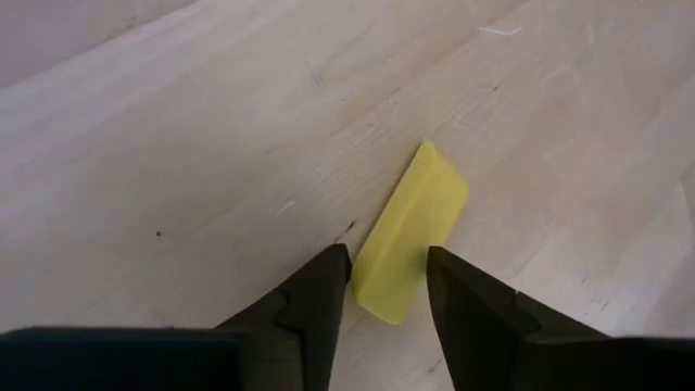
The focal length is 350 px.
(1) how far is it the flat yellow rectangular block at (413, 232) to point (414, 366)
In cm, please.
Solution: Approximately 4.3cm
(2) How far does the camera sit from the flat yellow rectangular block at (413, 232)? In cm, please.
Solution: Approximately 10.0cm
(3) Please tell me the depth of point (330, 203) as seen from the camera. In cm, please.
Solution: Approximately 9.0cm
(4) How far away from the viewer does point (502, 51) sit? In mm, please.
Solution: Approximately 110mm
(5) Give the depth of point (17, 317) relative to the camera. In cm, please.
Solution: Approximately 6.9cm
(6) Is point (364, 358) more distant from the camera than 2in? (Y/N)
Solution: Y
